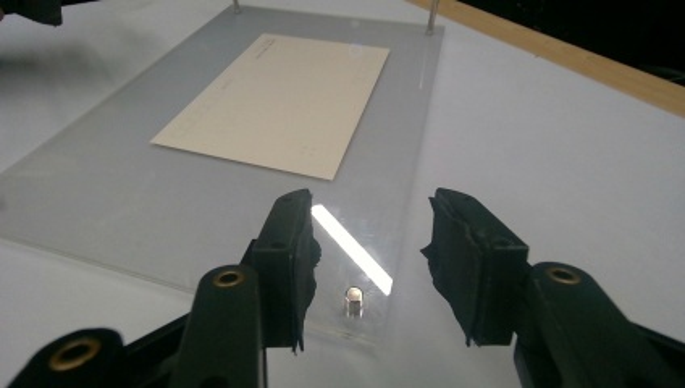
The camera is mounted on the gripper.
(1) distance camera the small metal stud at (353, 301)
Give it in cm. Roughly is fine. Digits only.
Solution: 16
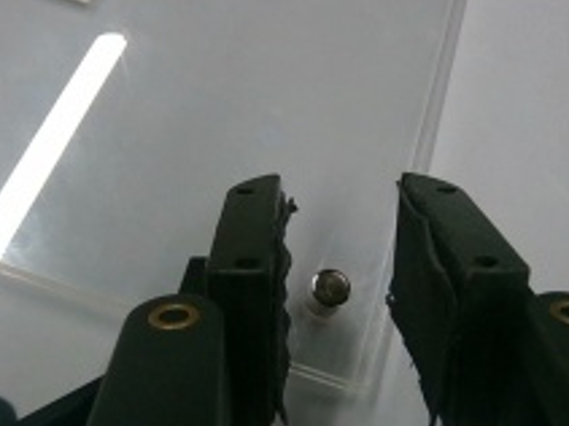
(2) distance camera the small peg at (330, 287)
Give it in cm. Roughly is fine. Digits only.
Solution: 12
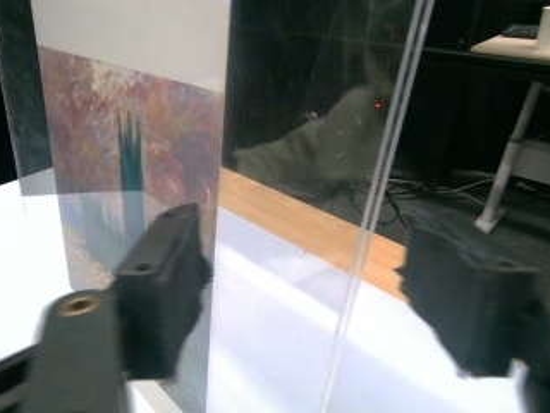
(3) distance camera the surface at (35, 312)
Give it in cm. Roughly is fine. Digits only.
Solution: 32
